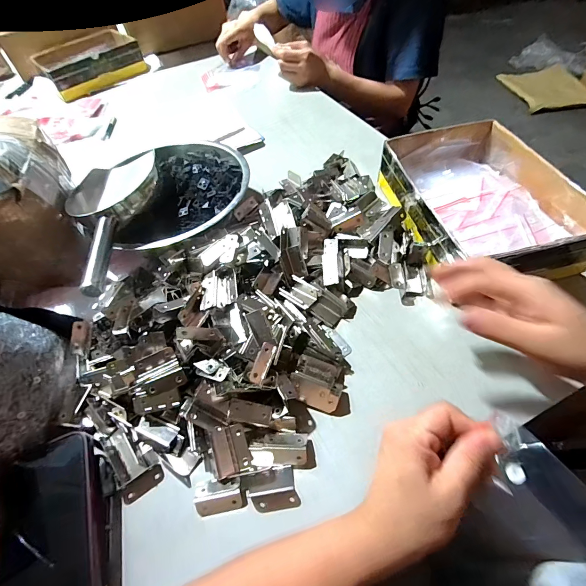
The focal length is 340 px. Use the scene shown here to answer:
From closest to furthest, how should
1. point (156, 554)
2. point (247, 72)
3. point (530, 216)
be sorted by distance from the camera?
point (156, 554) → point (530, 216) → point (247, 72)

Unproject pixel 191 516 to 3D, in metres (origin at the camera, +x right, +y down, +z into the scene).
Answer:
(-0.090, 0.198, 0.300)

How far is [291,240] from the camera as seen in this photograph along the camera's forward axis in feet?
1.433

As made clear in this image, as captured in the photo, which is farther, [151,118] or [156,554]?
[151,118]

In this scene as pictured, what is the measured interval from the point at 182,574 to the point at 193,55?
1315mm

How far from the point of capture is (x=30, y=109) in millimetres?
831

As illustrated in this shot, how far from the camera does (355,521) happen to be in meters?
0.235

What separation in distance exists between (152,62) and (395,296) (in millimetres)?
996

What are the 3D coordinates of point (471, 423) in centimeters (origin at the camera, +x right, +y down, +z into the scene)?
(12.9, 9.5, 24.5)

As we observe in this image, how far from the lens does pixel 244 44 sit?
2.918 feet

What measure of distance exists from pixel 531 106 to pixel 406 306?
2.385 meters

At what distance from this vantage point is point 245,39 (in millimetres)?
887

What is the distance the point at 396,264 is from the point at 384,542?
294 millimetres

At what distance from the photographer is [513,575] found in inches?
14.46

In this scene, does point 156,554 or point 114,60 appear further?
point 114,60

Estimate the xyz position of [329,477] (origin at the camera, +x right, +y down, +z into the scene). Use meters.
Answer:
(0.034, 0.170, 0.312)

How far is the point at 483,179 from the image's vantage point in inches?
18.60

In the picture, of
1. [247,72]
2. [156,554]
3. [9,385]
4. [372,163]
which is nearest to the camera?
[156,554]

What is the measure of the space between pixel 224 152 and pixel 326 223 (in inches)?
8.49

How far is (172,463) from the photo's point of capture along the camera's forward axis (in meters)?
0.327

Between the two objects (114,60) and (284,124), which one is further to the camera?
(114,60)

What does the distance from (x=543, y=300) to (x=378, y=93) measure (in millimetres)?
767

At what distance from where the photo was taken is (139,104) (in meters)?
0.808
